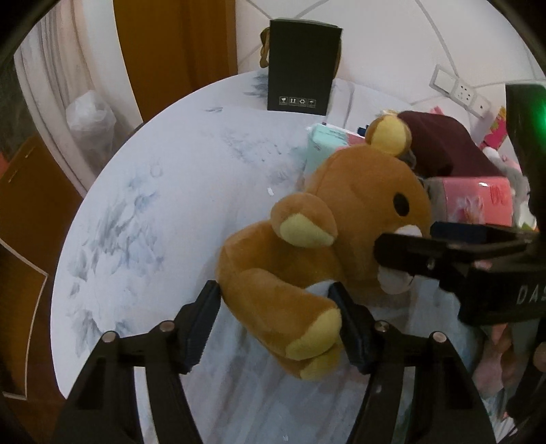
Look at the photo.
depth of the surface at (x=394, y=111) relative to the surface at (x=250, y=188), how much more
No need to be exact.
10 centimeters more distance.
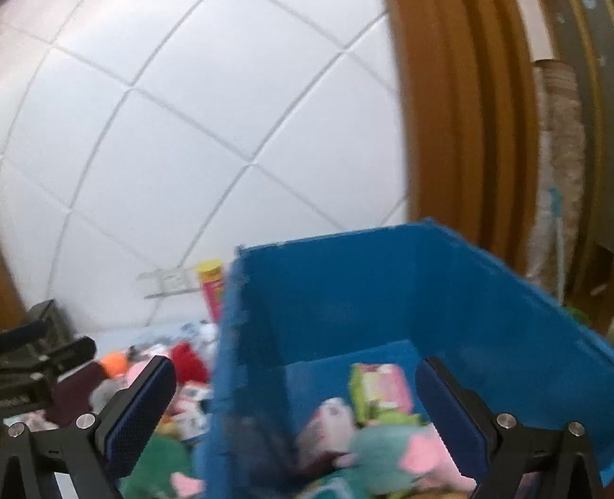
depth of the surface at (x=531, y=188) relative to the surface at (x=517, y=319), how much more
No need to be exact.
41 centimeters more distance.
